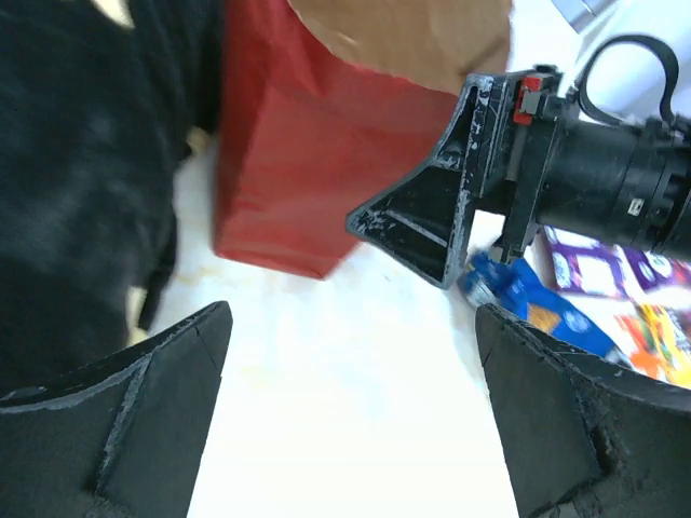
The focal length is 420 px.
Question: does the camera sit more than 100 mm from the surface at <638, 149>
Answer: yes

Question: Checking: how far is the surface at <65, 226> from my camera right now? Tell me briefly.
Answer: The scene depth at the surface at <65, 226> is 214 mm.

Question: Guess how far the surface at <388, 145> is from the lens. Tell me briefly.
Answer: The surface at <388, 145> sits 253 mm from the camera.

